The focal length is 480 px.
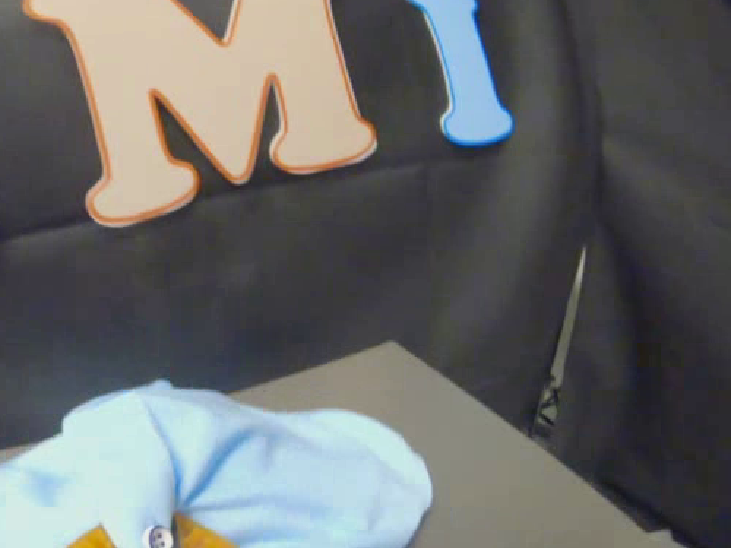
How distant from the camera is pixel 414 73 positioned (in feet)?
1.984

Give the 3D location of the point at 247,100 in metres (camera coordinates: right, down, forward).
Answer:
(-0.109, -0.217, 0.480)

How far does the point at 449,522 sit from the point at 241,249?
0.411 meters

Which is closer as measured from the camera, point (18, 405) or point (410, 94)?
point (18, 405)

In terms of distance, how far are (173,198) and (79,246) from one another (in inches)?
4.56

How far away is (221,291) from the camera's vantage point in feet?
1.754

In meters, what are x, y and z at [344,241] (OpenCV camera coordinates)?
(-0.026, -0.046, 0.611)

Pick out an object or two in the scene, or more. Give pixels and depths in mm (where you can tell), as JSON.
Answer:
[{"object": "grey table", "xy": [525, 515], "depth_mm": 218}, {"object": "light blue shirt", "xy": [263, 484]}]

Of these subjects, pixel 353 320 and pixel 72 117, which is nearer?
pixel 72 117

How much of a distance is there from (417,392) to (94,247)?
0.358 meters

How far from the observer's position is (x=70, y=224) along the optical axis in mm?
416

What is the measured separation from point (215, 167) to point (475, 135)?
1.345 ft

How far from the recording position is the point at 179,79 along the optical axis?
1.417 ft

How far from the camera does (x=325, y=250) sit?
1.964 ft

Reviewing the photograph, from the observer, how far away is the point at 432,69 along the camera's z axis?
620mm

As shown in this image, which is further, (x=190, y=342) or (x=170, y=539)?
(x=190, y=342)

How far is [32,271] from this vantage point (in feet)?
1.333

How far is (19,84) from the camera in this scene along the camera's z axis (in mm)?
345
